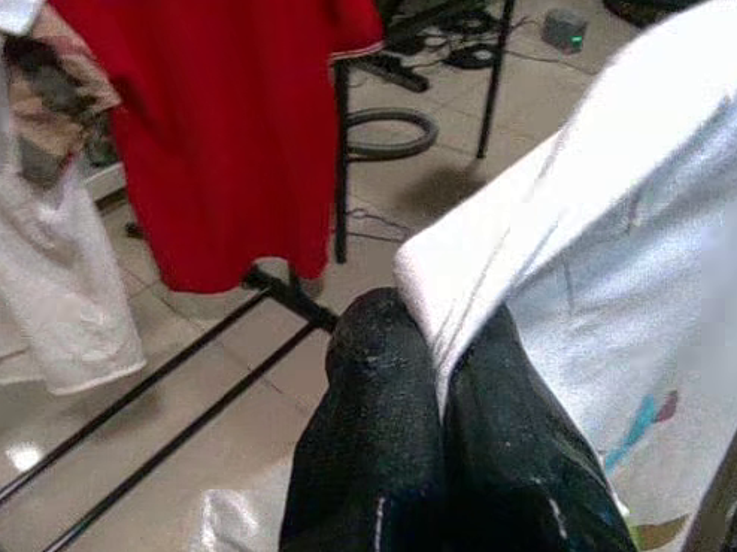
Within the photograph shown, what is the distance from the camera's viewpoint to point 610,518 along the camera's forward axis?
0.059 metres

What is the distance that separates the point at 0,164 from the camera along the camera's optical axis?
0.618m

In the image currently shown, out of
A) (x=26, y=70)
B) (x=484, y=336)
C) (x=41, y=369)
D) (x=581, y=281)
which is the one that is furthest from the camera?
(x=41, y=369)

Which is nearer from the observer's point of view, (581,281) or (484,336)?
(484,336)

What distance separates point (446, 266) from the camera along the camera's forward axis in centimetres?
7.7

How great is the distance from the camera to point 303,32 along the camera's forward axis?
828mm

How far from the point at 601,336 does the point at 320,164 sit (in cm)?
86.7

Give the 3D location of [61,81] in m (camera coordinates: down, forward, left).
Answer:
(-0.186, 0.577, 0.293)

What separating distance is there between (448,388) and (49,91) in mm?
633

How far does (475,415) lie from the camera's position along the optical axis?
65 mm

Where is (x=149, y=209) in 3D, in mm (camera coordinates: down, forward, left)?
(-102, 939, 339)

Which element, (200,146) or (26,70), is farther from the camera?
(200,146)

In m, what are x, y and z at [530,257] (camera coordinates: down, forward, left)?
(-0.002, 0.079, -0.021)

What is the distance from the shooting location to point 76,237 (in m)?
0.696

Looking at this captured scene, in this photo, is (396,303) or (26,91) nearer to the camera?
(396,303)

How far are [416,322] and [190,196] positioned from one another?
901 mm

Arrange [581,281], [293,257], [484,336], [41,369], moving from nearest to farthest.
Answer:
[484,336], [581,281], [41,369], [293,257]

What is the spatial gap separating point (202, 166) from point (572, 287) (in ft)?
2.759

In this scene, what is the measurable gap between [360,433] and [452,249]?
0.029m

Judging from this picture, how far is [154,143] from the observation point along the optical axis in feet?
2.844

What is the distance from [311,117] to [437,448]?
2.871 feet

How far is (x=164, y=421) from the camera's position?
40.98 inches

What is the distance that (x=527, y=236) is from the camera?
78 millimetres
